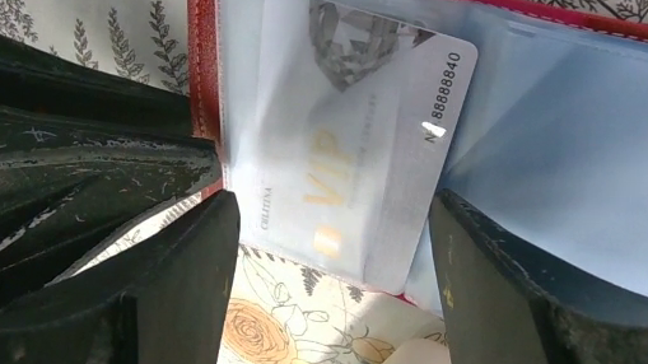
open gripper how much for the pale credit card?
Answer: The real-world width of the pale credit card is close to 5.5 cm.
